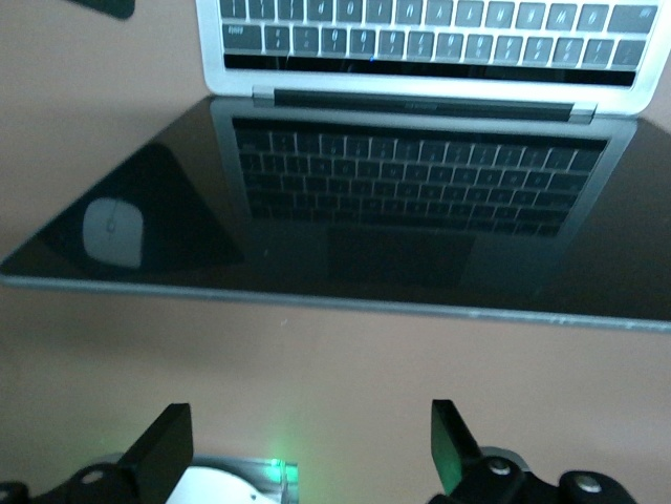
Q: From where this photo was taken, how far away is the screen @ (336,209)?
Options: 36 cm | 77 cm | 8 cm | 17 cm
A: 17 cm
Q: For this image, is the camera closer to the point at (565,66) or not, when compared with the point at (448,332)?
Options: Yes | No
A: Yes
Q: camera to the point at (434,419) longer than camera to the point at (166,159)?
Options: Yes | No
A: No
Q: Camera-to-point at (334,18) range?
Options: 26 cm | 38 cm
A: 26 cm
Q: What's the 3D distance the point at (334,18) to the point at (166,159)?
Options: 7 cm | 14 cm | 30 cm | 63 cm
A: 14 cm
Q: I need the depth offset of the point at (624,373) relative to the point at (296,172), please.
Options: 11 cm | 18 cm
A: 18 cm
